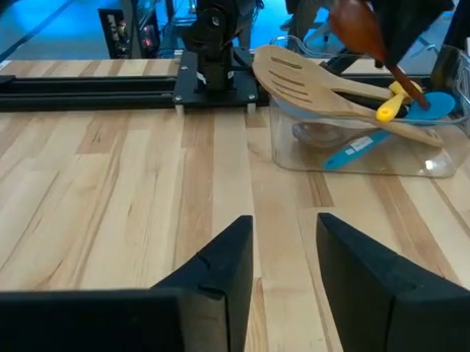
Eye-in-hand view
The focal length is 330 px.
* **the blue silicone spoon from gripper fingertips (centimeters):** 41
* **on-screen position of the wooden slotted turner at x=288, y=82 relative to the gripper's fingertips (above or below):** above
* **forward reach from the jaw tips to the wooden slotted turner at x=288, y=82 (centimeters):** 23
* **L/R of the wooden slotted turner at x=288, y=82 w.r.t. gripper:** right
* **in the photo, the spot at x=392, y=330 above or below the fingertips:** below
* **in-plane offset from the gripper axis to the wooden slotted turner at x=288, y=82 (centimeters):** 2 to the right, 3 up
